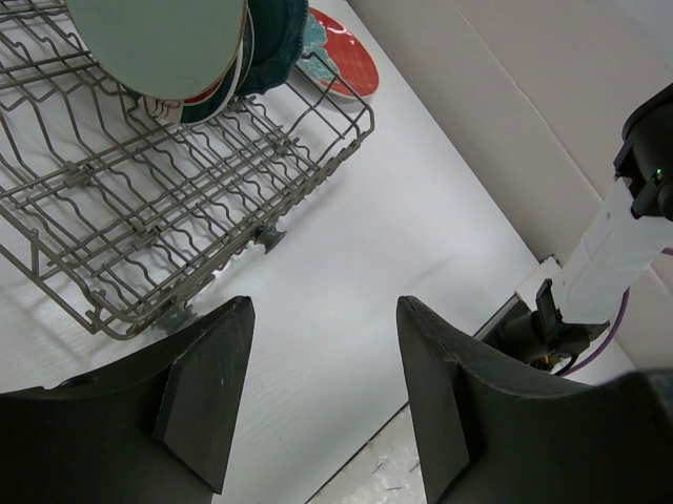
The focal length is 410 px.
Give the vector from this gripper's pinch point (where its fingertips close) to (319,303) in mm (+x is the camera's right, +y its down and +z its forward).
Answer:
(-18, 36, 322)

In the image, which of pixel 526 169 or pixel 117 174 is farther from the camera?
pixel 526 169

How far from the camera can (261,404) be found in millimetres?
381

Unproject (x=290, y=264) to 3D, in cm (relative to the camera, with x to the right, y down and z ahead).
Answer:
(-5.6, 0.7, 47.6)

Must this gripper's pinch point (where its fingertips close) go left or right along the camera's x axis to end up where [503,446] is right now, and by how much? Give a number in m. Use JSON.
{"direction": "right", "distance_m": 0.029}

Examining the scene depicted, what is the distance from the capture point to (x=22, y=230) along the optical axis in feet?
1.054

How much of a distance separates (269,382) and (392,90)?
0.633 metres

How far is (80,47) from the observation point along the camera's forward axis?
448 millimetres

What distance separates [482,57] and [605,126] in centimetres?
26.1

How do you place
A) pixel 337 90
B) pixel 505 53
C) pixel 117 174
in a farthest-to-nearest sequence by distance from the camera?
pixel 505 53
pixel 337 90
pixel 117 174

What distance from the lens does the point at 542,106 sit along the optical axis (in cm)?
75.6

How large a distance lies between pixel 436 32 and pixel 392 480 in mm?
818

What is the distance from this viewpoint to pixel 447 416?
82 millimetres

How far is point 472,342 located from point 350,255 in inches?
17.22

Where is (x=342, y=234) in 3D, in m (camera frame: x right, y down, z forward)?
(0.003, -0.031, 0.544)

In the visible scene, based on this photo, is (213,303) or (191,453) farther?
(213,303)

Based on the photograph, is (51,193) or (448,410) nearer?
(448,410)

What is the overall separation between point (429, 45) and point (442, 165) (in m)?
0.281

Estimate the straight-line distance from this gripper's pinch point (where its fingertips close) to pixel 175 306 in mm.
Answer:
235

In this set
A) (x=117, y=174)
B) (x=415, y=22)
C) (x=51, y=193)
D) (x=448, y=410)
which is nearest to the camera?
(x=448, y=410)

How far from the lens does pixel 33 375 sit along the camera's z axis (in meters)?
0.299

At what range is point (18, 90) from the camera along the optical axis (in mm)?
392

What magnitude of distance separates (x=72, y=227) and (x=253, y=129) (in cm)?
26.2

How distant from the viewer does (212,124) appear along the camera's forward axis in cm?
50.4

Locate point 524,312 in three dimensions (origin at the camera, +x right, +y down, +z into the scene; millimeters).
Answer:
(307, 91, 681)

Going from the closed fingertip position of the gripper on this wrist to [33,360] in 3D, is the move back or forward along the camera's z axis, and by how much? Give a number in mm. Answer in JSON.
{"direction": "forward", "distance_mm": 153}

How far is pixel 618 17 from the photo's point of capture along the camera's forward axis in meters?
0.644
